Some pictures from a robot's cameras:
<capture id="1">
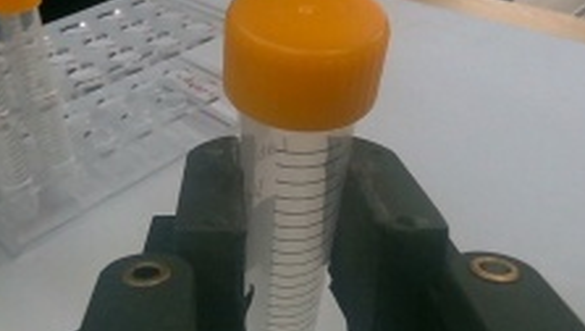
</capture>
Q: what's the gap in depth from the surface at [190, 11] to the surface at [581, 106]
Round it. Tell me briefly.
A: Estimated 5 centimetres.
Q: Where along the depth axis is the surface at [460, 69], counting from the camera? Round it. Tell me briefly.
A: 42 centimetres, roughly.
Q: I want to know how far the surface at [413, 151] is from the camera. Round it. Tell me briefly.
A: Somewhere near 34 centimetres.
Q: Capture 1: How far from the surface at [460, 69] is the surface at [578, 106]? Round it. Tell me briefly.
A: Roughly 8 centimetres.
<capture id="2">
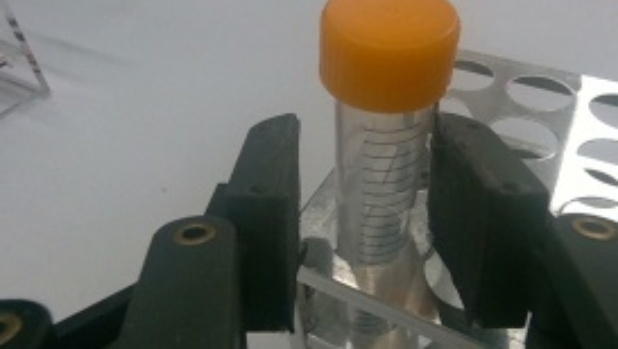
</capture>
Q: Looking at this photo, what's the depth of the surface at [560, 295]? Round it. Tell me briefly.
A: About 6 centimetres from the camera.
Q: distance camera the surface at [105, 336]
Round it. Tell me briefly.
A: About 7 centimetres.
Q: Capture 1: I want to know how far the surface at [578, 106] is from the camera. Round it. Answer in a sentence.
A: It's about 38 centimetres away.
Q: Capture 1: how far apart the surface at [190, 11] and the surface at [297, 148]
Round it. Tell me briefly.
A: Roughly 28 centimetres in a straight line.
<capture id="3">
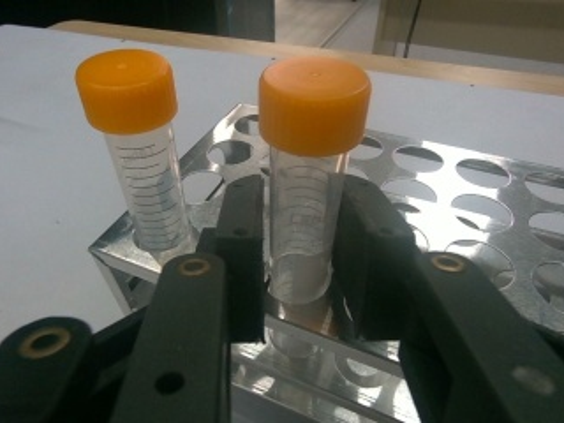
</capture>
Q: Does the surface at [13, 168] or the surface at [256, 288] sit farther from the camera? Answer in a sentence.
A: The surface at [13, 168] is the more distant one.
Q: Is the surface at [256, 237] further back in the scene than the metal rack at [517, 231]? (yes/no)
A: no
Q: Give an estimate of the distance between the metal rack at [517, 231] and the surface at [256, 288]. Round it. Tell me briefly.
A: Close to 9 centimetres.
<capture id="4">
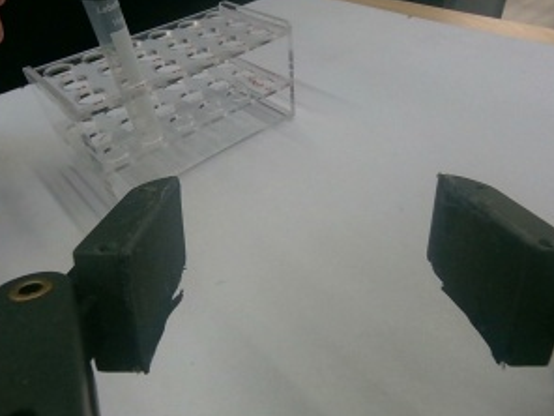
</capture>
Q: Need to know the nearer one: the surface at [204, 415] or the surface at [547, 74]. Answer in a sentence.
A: The surface at [204, 415] is closer to the camera.
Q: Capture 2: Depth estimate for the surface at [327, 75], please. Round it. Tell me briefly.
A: About 7 centimetres.
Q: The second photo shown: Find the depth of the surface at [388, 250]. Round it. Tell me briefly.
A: Estimated at 9 centimetres.
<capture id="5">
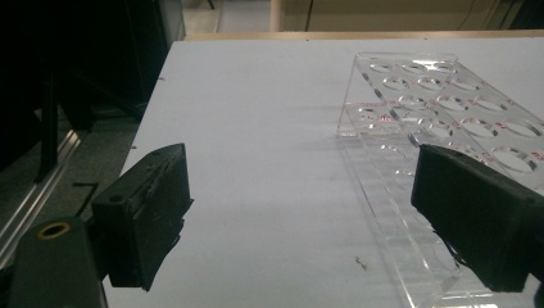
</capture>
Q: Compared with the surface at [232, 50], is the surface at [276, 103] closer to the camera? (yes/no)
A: yes
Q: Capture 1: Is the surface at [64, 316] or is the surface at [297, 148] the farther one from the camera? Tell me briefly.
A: Looks like the surface at [64, 316].
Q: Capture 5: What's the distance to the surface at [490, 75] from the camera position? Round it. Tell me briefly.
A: Somewhere near 36 centimetres.
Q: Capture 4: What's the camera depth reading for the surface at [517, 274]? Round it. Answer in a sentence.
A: Its depth is about 7 centimetres.
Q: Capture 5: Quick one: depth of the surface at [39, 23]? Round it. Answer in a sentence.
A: Its depth is about 98 centimetres.
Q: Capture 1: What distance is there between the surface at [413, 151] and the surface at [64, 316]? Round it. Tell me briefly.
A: Close to 21 centimetres.
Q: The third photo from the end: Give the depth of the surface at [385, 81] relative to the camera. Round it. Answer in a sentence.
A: I'd estimate 37 centimetres.
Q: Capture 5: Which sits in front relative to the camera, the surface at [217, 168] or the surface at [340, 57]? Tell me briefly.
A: Closer: the surface at [217, 168]
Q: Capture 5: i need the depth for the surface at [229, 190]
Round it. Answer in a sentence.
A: That's 20 centimetres.
